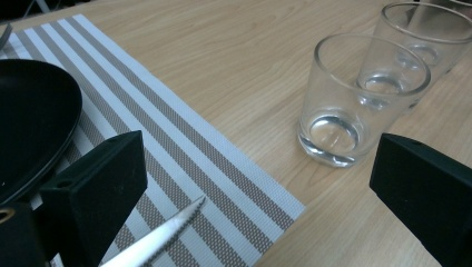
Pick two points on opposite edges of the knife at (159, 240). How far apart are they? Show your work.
True size ≈ 1.3 cm
Opposite edges: (153, 231), (164, 247)
Size in the image = √((164 - 153)² + (247 - 231)²) = 19 px
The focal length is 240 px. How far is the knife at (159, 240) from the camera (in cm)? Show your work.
Depth = focal length · true size / size in the image = 240 · 1.3 / 19 = 16.4 cm
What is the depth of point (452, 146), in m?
0.219
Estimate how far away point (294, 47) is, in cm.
32.7
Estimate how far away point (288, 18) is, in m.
0.382
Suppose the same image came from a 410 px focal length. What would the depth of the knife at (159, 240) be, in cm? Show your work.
Depth = focal length · true size / size in the image = 410 · 1.3 / 19 = 28.1 cm
